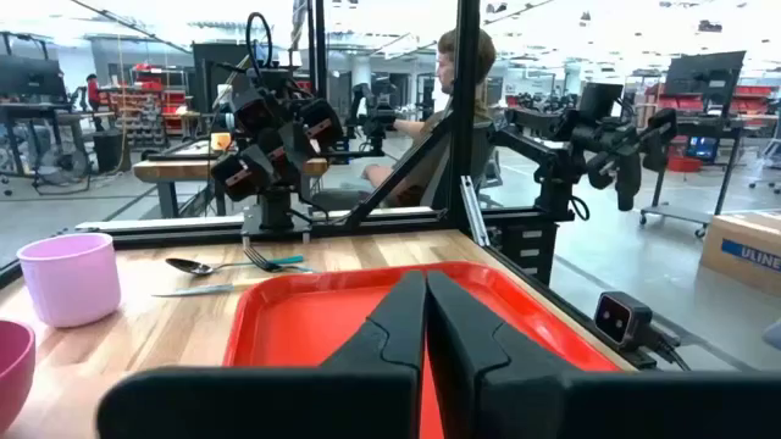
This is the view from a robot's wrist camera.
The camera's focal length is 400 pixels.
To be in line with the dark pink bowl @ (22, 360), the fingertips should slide 27.8 cm left.
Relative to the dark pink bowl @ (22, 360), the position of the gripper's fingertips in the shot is higher.
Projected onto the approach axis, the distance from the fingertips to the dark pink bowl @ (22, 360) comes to 13.4 cm.
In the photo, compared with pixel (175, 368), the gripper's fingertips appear higher.
